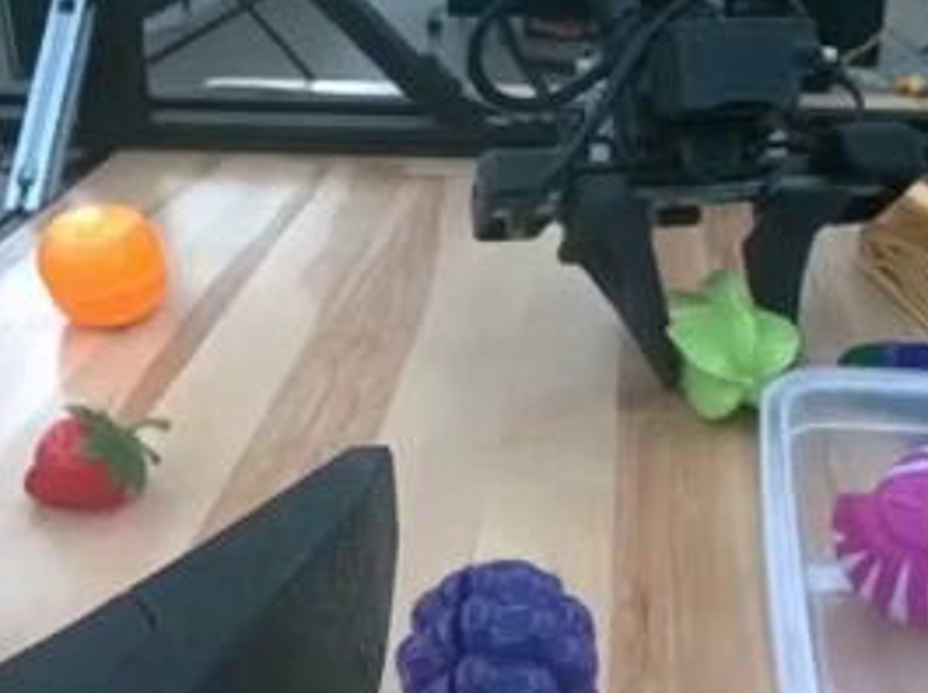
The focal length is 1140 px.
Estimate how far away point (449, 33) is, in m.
1.081
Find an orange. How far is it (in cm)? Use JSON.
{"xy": [103, 260], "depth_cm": 48.5}
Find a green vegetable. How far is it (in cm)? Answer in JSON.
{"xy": [733, 337], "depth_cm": 42.5}
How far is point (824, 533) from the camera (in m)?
0.373
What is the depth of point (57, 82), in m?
0.661
